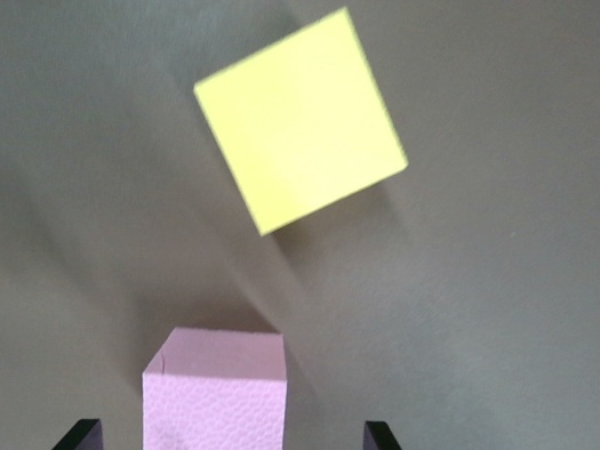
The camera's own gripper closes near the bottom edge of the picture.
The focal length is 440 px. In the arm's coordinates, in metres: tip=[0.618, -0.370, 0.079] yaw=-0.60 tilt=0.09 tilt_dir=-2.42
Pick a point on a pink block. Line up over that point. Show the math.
Pink block: pixel (214, 433)
Spot straight below the gripper: (237, 418)
Gap right in the picture ≈ -0.010 m
Gap up in the picture ≈ -0.007 m
Picture right, in the arm's axes = (cos(yaw), sin(yaw)) = (cos(-0.60), sin(-0.60)) = (0.825, -0.565)
Picture up, in the arm's axes = (-sin(yaw), cos(yaw)) = (0.565, 0.825)
Move = gap right × picture right + gap up × picture up = -0.010 × (0.825, -0.565) + (-0.007) × (0.565, 0.825) = (-0.012, 0.000) m
New position = tip + move = (0.618, -0.370) + (-0.012, 0.000) = (0.606, -0.370) m
Length of the move = √((-0.012)² + 0.000²) = 0.012 m
Lined up before moving (within 0.02 m)? 0.012 < 0.02, so yes
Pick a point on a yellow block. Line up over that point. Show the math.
Yellow block: pixel (300, 117)
Spot straight below the gripper: (237, 418)
Gap right in the picture ≈ 0.026 m
Gap up in the picture ≈ 0.120 m
Picture right, in the arm's axes = (cos(yaw), sin(yaw)) = (cos(-0.60), sin(-0.60)) = (0.825, -0.565)
Picture up, in the arm's axes = (-sin(yaw), cos(yaw)) = (0.565, 0.825)
Move = gap right × picture right + gap up × picture up = 0.026 × (0.825, -0.565) + 0.120 × (0.565, 0.825) = (0.089, 0.084) m
New position = tip + move = (0.618, -0.370) + (0.089, 0.084) = (0.707, -0.286) m
Length of the move = √(0.089² + 0.084²) = 0.122 m
Lined up before moving (within 0.02 m)? 0.122 ≥ 0.02, so no
